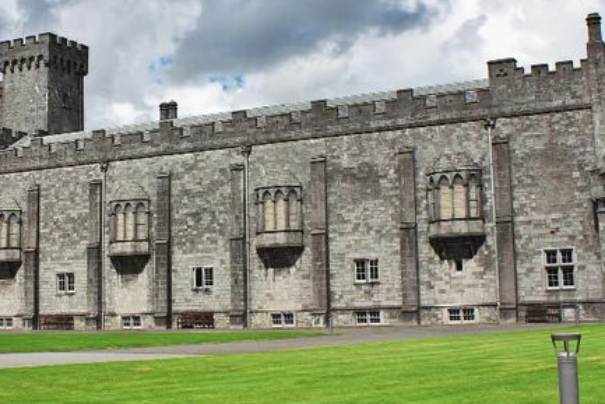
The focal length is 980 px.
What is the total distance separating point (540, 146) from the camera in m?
42.4

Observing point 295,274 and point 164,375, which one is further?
point 295,274

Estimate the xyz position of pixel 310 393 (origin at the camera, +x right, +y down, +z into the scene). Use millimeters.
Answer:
(120, 3009, 15674)

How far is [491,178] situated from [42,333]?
21577mm

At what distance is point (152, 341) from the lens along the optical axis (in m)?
34.2

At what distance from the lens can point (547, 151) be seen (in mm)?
42269

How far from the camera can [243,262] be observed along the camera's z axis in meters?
48.0

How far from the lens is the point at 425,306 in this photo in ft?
143

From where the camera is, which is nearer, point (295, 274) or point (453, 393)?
point (453, 393)

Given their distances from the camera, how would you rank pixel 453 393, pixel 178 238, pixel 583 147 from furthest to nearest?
pixel 178 238, pixel 583 147, pixel 453 393

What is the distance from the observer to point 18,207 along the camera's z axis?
55.9 meters

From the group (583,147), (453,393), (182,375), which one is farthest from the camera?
(583,147)

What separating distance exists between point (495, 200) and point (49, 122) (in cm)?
3582

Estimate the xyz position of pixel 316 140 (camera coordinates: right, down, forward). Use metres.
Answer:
(0.66, -2.97, 47.27)

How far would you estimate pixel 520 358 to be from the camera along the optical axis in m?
20.5

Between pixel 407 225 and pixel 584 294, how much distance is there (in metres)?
7.94

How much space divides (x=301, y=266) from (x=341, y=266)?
6.80 ft

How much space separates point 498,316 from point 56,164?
2660cm

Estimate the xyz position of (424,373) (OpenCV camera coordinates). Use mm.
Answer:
(2165, 3073, 17983)

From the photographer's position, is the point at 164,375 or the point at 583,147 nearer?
the point at 164,375

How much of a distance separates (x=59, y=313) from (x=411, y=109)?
23.0m

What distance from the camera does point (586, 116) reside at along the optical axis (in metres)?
41.9

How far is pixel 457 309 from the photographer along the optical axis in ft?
142
